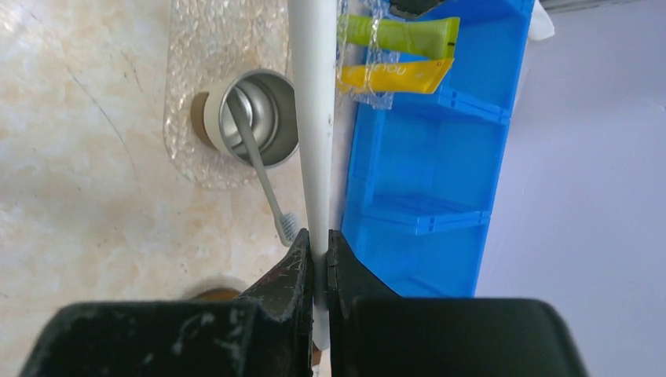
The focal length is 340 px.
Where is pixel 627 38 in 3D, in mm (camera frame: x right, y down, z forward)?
(585, -303, 669)

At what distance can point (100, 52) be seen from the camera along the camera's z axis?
259mm

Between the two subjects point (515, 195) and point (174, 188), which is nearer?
point (174, 188)

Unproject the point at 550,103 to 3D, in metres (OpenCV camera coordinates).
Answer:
(0.460, -0.186, 0.714)

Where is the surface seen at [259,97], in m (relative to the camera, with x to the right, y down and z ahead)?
(-0.069, -0.087, 0.317)

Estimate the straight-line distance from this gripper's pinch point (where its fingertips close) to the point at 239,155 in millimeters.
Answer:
147

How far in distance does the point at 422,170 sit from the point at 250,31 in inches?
14.11

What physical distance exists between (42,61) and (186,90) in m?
0.100

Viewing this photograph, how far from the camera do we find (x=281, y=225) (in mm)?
230

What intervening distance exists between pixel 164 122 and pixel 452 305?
0.319 meters

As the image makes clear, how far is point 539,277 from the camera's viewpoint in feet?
1.959

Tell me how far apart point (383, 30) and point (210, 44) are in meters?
0.167

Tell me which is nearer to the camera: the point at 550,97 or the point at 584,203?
the point at 584,203

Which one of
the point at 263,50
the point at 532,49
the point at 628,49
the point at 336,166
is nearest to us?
the point at 263,50

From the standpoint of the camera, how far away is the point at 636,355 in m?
0.484

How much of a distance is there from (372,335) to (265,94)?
0.303m

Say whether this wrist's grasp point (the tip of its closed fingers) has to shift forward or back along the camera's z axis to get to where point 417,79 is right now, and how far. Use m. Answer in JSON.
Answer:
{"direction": "forward", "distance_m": 0.166}

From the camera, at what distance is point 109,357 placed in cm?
3.0

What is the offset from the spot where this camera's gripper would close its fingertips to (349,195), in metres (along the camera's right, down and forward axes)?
(0.024, -0.015, 0.287)

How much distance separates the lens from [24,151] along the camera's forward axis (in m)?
0.243

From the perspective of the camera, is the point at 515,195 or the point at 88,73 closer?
the point at 88,73

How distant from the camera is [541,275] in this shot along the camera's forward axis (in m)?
0.598

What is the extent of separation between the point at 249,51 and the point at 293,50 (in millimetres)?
288

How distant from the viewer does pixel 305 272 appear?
0.096 meters

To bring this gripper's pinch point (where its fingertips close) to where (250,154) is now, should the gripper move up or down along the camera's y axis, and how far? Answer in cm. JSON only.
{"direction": "up", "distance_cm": 4.9}

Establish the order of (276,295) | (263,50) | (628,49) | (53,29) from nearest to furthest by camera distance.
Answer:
1. (276,295)
2. (53,29)
3. (263,50)
4. (628,49)

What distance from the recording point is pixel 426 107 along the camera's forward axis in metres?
0.429
